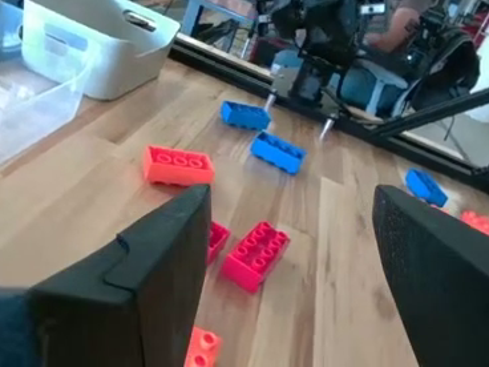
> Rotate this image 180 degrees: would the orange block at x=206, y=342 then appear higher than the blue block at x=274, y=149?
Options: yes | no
yes
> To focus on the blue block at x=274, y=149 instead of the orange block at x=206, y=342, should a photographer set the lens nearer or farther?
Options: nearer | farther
farther
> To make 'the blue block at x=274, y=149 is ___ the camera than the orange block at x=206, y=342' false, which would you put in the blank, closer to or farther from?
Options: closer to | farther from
closer to
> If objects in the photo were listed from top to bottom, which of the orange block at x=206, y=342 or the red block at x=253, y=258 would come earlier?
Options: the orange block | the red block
the red block
